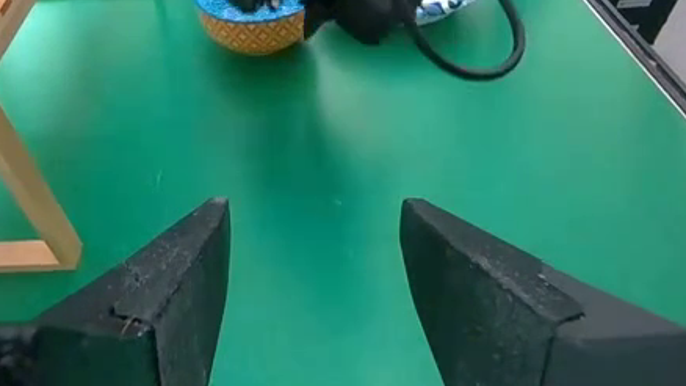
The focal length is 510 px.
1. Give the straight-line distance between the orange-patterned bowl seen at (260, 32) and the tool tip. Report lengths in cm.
35.5
